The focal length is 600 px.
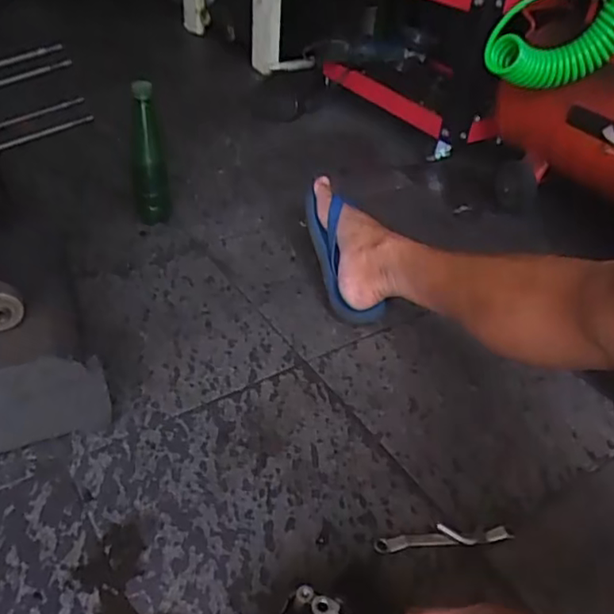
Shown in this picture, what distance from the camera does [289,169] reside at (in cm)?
112.3

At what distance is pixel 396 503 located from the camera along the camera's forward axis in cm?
60.7

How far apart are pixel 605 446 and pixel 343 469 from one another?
11.94 inches

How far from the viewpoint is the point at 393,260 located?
765 millimetres

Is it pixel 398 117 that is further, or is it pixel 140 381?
pixel 398 117

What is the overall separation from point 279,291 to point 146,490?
0.361 metres

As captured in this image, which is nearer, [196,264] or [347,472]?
[347,472]

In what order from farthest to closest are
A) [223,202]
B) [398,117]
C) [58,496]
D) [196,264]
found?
1. [398,117]
2. [223,202]
3. [196,264]
4. [58,496]

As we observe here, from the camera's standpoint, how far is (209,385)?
0.712m

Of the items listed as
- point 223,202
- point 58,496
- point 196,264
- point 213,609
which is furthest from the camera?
point 223,202

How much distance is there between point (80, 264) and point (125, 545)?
1.420 ft

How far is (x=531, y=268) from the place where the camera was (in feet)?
2.024

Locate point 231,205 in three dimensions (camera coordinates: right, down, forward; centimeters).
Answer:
(-13.3, -17.7, 105.1)

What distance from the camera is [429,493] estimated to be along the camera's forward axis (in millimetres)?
620

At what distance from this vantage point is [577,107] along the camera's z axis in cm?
88.4

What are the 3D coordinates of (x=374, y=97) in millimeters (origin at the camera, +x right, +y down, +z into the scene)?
(150, -469, 1342)

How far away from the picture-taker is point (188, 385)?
71.2 centimetres

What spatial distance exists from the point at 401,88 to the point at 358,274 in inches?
28.19

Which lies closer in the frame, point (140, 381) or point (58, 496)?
point (58, 496)

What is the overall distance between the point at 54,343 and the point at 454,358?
48.0 centimetres

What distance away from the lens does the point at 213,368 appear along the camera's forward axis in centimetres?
73.3

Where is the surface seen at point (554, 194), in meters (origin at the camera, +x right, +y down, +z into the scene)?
(0.421, -0.191, 1.022)

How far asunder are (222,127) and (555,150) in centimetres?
68.1
